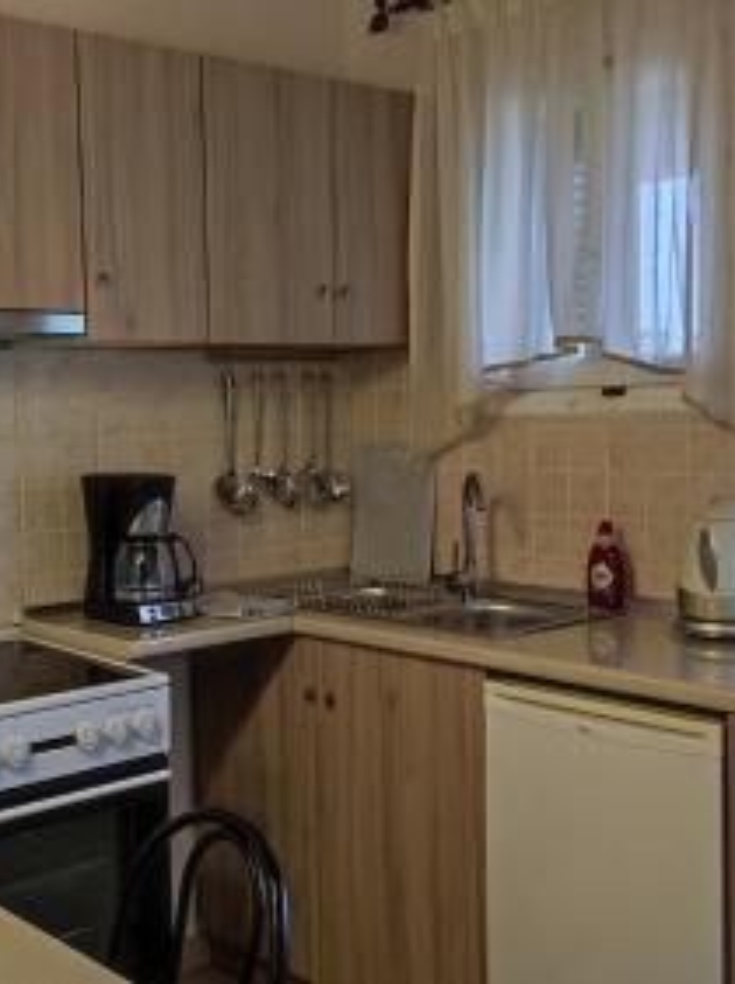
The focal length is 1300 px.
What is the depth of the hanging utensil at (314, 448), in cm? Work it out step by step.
Endpoints: (324, 375), (308, 503)
Physical span ≈ 35.3 cm
Span in the image = sqrt((324 - 308)^2 + (503 - 375)^2) = 129 px
Depth = focal length * physical span / span in the image = 1300 * 35.3 / 129 = 355.7 cm
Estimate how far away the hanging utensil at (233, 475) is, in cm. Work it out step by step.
Endpoints: (221, 371), (248, 514)
Physical span ≈ 37.9 cm
Span in the image = sqrt((248 - 221)^2 + (514 - 371)^2) = 146 px
Depth = focal length * physical span / span in the image = 1300 * 37.9 / 146 = 337.5 cm
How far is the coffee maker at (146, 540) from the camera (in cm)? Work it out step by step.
Endpoints: (141, 472), (141, 625)
Physical span ≈ 34.6 cm
Span in the image = 625 - 472 = 153 px
Depth = focal length * physical span / span in the image = 1300 * 34.6 / 153 = 294.0 cm
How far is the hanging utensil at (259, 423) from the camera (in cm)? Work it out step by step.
Endpoints: (260, 369), (258, 492)
Physical span ≈ 32.7 cm
Span in the image = sqrt((260 - 258)^2 + (492 - 369)^2) = 123 px
Depth = focal length * physical span / span in the image = 1300 * 32.7 / 123 = 345.6 cm
